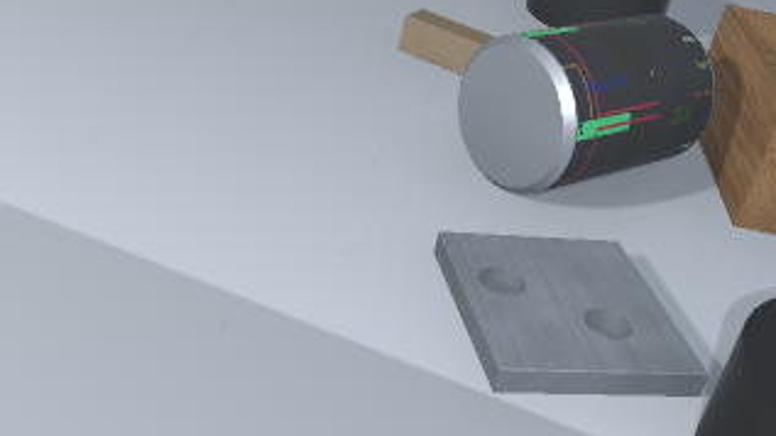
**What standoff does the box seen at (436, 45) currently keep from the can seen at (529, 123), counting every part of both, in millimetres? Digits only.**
52

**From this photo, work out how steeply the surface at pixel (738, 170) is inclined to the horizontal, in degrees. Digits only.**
90

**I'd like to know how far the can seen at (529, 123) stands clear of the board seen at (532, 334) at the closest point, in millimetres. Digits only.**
33

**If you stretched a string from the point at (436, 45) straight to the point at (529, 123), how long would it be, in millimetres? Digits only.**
154

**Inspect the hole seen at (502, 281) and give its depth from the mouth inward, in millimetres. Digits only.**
6

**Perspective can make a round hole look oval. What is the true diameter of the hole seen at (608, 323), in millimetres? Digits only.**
19

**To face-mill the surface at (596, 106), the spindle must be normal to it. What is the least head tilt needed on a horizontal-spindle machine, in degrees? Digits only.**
30

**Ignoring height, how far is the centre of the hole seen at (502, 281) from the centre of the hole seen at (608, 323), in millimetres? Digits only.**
44

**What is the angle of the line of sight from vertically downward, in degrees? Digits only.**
60

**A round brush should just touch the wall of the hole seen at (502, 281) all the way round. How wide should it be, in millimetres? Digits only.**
19

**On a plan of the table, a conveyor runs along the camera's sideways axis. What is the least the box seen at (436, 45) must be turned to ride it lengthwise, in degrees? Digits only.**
31

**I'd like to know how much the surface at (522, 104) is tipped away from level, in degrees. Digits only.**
90

